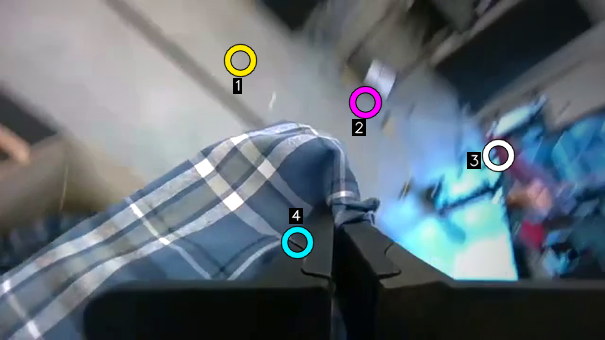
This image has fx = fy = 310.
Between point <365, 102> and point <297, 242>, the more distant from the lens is point <365, 102>.
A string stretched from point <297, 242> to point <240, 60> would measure 7.3ft.
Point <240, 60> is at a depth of 7.0ft.
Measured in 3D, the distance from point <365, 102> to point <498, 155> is 4.1ft.
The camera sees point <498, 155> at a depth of 7.0ft.
